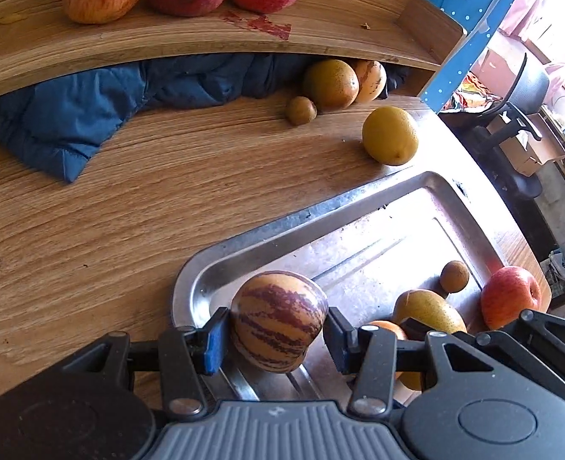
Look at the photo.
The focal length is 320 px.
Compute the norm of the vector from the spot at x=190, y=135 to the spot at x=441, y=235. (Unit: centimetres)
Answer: 24.5 cm or so.
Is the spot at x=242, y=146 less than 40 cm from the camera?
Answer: Yes.
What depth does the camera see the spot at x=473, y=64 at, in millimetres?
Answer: About 458 mm from the camera.
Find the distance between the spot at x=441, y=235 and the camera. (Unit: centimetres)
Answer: 27.8 cm, roughly.
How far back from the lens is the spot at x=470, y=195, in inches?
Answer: About 13.3 in.
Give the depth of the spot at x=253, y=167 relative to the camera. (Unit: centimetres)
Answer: It's 23.7 cm away.
